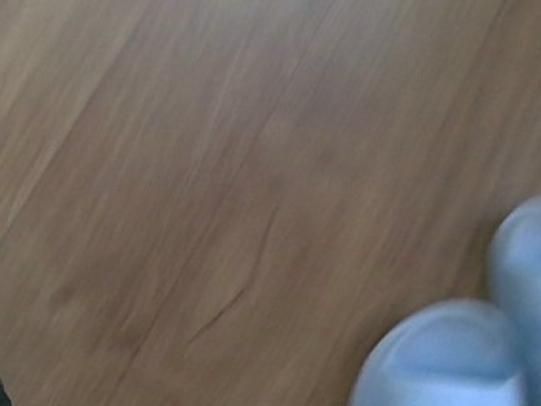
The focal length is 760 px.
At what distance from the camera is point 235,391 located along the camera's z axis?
0.424 m

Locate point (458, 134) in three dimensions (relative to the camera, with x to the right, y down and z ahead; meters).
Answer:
(0.120, -0.043, 0.494)

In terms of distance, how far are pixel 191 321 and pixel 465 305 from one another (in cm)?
16.0

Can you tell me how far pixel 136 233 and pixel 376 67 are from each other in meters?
0.187

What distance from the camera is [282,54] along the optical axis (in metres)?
0.483

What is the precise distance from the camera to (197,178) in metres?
0.451

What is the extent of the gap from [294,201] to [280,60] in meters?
0.091

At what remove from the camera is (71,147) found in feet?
1.443

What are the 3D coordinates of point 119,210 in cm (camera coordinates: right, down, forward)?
(-8.7, 0.5, 43.6)

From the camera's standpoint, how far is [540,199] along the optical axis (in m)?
0.489

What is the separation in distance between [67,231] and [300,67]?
176 mm

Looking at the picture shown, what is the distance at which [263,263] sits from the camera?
17.56 inches

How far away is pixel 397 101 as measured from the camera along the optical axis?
1.611ft

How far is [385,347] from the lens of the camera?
0.428 metres

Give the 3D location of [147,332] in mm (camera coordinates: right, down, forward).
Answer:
(-69, 73, 422)

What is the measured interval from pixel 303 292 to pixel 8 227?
0.172 meters

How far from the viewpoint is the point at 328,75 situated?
486mm

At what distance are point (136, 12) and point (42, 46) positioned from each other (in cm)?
6.1
